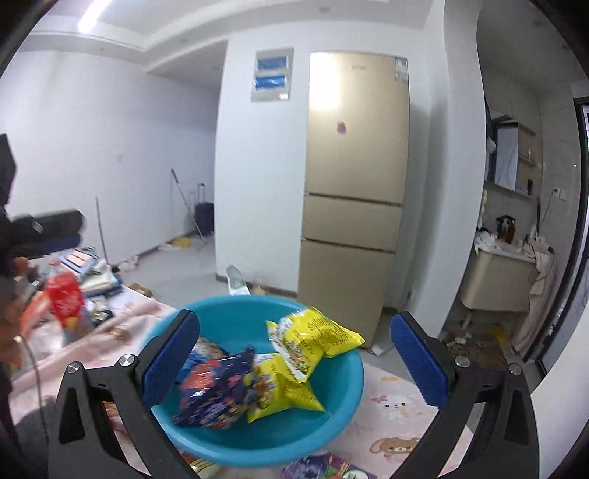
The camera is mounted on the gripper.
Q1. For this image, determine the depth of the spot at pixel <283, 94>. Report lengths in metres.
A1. It's roughly 1.475 metres from the lens.

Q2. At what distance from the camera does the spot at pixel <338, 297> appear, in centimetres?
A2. 128.4 centimetres, roughly.

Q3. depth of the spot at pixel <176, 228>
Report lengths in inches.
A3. That's 121.5 inches.

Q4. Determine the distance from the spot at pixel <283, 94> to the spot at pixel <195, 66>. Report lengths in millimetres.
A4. roughly 1609 millimetres

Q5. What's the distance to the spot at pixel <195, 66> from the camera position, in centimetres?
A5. Roughly 193.4 centimetres.

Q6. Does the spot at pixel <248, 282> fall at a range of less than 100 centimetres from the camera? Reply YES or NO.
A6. NO

